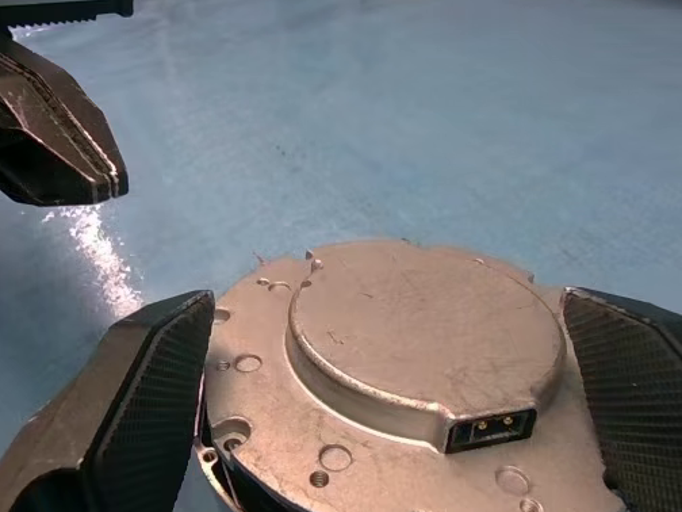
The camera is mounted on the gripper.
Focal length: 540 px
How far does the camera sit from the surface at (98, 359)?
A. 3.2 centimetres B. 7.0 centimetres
B
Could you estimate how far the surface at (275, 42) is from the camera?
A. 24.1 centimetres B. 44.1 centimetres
B
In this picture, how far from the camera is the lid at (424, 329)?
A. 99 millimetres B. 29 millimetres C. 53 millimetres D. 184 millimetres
A
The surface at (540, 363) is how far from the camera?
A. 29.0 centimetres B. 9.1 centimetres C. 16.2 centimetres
B
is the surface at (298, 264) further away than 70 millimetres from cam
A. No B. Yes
B
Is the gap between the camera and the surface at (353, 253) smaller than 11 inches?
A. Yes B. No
A
